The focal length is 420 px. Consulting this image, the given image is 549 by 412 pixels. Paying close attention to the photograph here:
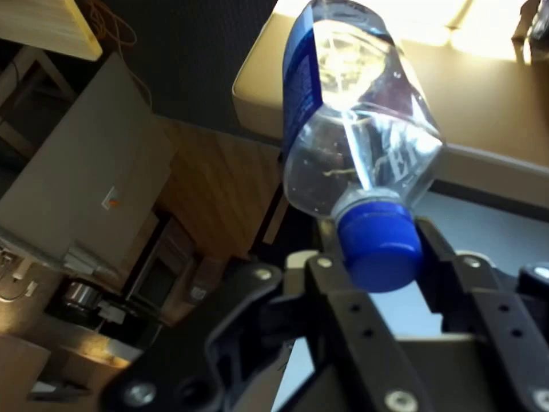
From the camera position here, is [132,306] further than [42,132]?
Yes

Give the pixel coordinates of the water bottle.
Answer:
(358, 137)

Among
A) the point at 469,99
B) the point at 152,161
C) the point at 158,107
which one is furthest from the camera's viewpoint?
the point at 152,161

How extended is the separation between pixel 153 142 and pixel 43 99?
61.4 cm

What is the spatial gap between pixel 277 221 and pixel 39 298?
226.1 cm

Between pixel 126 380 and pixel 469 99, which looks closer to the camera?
pixel 126 380

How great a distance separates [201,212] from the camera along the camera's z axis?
3.624 metres

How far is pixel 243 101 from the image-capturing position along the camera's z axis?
0.767 metres

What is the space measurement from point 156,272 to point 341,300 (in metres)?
4.054

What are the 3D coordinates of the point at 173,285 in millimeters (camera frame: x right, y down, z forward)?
(-1022, 814, 4347)

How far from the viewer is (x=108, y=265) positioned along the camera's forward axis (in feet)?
7.992

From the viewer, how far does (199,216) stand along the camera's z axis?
146.68 inches

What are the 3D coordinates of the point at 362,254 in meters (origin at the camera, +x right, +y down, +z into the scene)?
(0.030, 0.017, 0.142)

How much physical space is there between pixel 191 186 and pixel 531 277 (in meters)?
3.150

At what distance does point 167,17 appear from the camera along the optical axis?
167.9cm

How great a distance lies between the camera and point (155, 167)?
2.583 metres

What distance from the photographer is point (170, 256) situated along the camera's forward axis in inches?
161.85

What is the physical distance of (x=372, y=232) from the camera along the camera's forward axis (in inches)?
5.71
